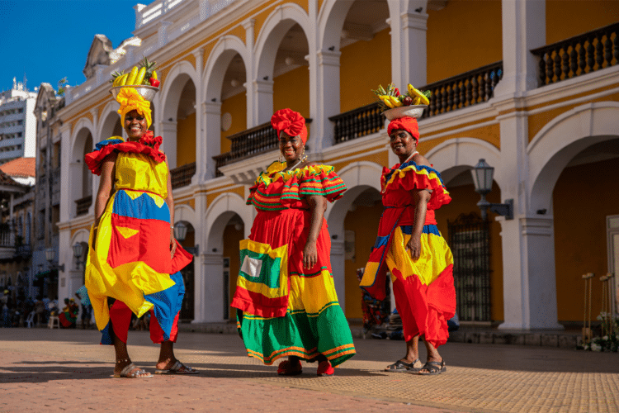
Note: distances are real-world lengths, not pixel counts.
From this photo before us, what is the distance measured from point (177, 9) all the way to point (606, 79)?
1663cm

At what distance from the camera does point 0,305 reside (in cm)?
3778

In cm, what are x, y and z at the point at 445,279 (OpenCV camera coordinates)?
(106, 57, 585)

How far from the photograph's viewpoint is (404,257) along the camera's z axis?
18.8 feet

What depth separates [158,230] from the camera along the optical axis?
5.49 metres

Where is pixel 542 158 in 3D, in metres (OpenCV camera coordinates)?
(3.72, -0.77, 11.91)

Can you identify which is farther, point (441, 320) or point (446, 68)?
point (446, 68)

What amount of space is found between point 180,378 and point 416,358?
1888 mm

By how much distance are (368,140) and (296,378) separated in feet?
35.3

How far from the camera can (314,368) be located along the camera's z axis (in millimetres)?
6141

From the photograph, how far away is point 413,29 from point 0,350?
9756 millimetres

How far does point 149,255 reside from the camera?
5.38 metres

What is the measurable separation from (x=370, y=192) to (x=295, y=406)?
1582 centimetres

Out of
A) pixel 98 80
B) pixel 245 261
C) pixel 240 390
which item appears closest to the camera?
pixel 240 390

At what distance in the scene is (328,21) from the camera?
16.7 metres

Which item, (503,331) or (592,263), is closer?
(503,331)

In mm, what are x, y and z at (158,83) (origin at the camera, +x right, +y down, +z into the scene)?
(-1219, -986, 6000)

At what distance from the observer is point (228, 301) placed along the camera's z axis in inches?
1037

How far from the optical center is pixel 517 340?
36.7 ft

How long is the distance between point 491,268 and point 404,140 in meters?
11.1

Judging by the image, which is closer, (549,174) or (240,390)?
(240,390)

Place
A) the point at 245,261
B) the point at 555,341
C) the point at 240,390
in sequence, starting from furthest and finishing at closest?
the point at 555,341 > the point at 245,261 > the point at 240,390

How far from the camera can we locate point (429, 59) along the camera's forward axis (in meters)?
17.6
